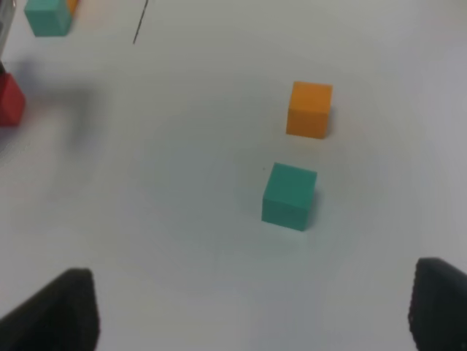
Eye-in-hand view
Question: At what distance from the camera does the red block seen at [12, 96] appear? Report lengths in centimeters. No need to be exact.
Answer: 47

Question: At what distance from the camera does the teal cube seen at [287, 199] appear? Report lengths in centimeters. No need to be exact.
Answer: 38

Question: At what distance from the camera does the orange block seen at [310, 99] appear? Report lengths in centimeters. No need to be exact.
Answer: 45

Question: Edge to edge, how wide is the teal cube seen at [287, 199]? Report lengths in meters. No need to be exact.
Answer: 0.04

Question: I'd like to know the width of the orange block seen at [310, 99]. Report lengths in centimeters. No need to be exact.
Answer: 4

